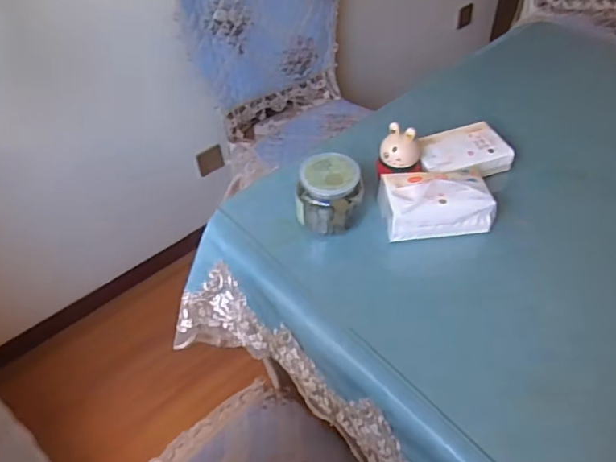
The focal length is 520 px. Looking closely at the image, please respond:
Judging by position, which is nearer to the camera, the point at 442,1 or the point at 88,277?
the point at 88,277

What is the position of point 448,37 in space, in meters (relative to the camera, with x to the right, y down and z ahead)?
(0.593, -0.815, 2.196)

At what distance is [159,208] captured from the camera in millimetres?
1677

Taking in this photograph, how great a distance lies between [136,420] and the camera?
1.48 m

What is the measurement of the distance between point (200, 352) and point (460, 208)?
1.08 m

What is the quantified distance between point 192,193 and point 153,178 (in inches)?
5.07

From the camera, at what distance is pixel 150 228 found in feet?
5.52

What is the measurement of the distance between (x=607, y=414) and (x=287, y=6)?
47.12 inches

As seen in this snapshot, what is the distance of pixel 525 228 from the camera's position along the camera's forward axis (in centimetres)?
83.0

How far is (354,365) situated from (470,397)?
212mm

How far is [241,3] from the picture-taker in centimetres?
132.3

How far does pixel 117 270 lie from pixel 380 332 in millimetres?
1075

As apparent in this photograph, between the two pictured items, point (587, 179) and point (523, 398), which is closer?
point (523, 398)

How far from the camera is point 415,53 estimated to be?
219.5cm

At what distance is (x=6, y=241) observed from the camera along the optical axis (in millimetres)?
1412

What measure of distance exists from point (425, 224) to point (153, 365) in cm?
110.9

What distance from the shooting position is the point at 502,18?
235.4 centimetres

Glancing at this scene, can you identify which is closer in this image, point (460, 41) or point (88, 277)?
point (88, 277)

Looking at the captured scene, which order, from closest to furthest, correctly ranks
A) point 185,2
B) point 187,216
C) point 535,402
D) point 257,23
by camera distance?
point 535,402
point 185,2
point 257,23
point 187,216

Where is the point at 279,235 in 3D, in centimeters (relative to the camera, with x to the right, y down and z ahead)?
(-4.5, 0.7, 82.1)

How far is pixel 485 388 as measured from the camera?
2.493 ft

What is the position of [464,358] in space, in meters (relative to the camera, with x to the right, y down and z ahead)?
(0.238, 0.195, 0.797)

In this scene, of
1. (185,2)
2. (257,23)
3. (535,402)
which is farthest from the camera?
(257,23)
